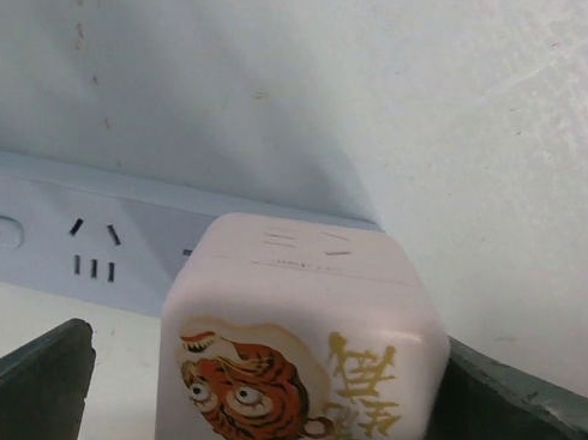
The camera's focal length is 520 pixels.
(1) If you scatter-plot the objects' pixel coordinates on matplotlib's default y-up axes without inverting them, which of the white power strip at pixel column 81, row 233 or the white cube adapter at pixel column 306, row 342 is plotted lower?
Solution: the white power strip
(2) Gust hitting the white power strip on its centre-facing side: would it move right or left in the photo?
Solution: left
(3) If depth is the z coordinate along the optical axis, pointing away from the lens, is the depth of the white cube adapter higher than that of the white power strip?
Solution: no
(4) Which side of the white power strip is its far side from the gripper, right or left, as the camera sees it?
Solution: left
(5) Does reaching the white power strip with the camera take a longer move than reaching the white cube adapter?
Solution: yes
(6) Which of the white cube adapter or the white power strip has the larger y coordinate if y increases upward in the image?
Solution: the white power strip
